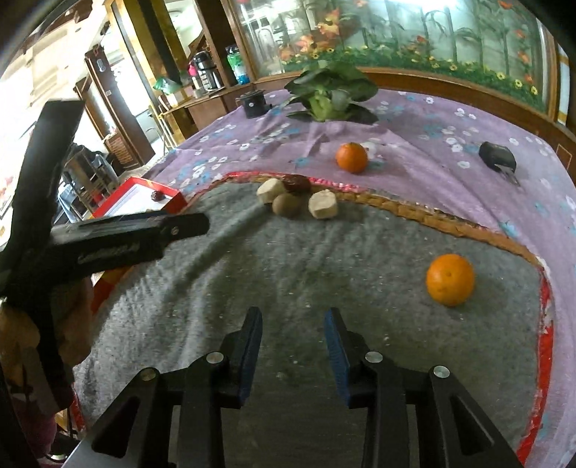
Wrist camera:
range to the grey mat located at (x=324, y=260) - 17.1 cm.
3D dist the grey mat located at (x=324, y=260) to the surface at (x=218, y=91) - 168.5 cm.
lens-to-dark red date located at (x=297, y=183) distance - 21.5 cm.
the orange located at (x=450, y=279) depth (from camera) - 10.9 cm.
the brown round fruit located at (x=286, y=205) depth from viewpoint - 20.1 cm.
